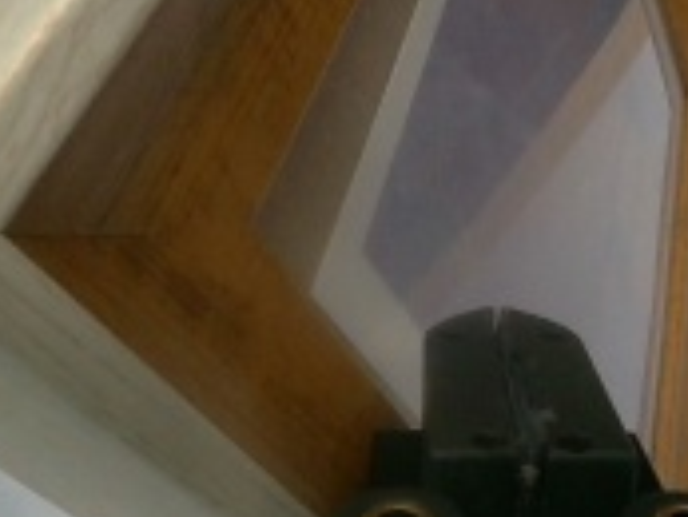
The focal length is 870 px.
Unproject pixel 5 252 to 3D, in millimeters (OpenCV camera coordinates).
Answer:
(-22, 0, 58)

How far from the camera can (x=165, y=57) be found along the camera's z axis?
0.233 feet

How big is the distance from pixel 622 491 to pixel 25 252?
0.176 feet

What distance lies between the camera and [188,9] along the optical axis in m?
0.074

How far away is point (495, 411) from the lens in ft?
0.280

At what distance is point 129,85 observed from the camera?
0.068 meters

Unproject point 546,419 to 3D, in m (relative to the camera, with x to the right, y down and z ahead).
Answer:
(0.020, 0.016, 0.083)

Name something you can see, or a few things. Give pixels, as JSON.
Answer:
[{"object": "glass", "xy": [522, 169]}]

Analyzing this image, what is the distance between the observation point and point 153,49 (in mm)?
70

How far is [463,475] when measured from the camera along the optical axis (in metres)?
0.077

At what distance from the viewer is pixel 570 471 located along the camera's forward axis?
76 mm

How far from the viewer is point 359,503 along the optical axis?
7.4cm
